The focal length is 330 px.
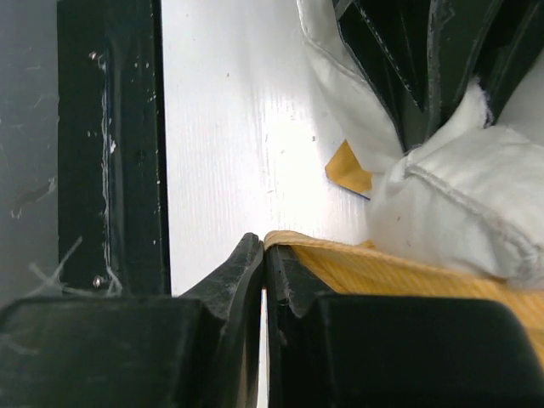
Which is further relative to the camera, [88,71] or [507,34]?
[88,71]

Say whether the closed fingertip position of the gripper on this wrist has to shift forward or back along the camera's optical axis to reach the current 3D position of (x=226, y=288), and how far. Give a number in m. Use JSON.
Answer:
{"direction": "back", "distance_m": 0.063}

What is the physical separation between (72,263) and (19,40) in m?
0.28

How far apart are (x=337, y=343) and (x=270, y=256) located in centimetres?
8.7

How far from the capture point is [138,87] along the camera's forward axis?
33.5 centimetres

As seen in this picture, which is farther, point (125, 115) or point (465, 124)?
point (125, 115)

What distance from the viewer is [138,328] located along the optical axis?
1.23 inches

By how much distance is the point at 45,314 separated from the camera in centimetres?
3.2

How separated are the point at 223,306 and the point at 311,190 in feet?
0.67

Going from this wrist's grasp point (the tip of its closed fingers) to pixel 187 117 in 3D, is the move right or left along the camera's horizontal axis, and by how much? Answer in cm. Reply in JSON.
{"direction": "left", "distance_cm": 7.6}

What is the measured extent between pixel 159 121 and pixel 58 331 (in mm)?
322

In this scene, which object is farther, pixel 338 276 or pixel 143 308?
pixel 338 276

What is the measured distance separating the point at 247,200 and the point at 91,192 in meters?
0.18

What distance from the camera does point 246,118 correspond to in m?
0.29

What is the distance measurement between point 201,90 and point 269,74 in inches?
2.66

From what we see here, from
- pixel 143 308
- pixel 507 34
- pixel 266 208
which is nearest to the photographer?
pixel 143 308

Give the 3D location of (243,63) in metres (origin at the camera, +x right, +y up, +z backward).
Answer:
(-0.024, 0.126, -0.298)

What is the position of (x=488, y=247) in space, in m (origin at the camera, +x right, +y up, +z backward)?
(0.057, -0.012, -0.086)

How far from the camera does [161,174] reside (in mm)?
320

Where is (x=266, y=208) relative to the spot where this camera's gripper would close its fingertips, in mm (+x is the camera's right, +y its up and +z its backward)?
(0, 14, -133)

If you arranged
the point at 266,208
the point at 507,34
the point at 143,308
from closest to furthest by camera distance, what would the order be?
the point at 143,308, the point at 507,34, the point at 266,208

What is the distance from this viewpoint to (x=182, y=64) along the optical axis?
32.0 centimetres

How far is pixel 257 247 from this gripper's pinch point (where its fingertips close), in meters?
0.03

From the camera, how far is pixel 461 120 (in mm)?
106

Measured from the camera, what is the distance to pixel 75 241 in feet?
1.14

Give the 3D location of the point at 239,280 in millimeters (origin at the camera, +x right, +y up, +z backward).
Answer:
(-8, -21, -91)

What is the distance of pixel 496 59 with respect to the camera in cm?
10.1
